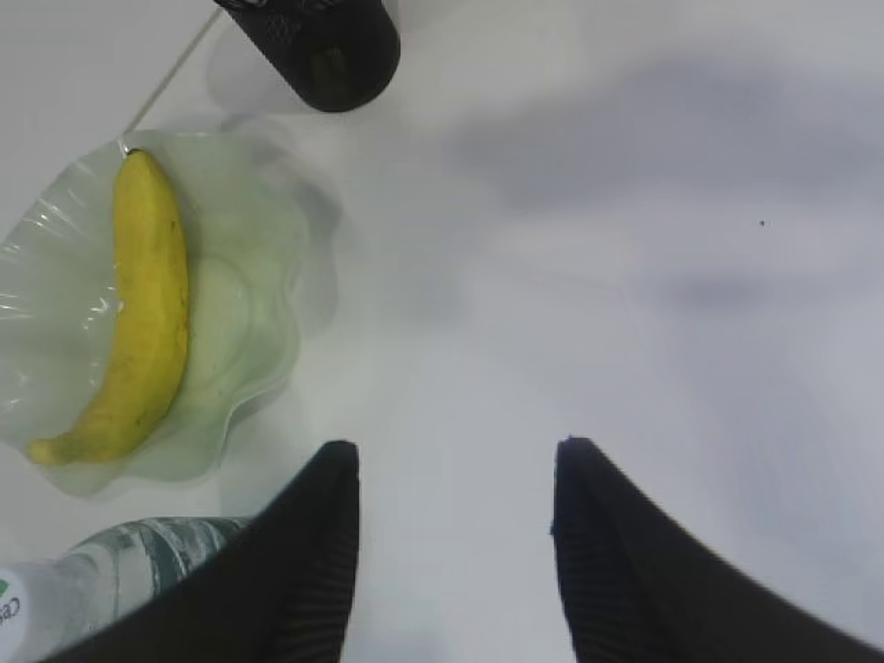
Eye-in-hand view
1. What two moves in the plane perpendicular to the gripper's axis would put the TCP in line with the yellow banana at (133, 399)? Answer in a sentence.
Move the gripper 17.6 centimetres left and 11.2 centimetres down.
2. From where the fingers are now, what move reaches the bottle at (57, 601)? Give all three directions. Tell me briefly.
13.0 centimetres left, 9.9 centimetres down and 7.5 centimetres forward.
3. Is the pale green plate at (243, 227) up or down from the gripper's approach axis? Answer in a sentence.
Go down.
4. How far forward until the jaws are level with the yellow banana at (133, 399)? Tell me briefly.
Still 23.6 centimetres.
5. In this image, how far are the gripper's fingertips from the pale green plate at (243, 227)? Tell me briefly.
Looks like 35.0 centimetres.
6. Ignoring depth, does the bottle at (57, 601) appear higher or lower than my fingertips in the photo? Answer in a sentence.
In the photo, the bottle at (57, 601) appears lower than the fingertips.
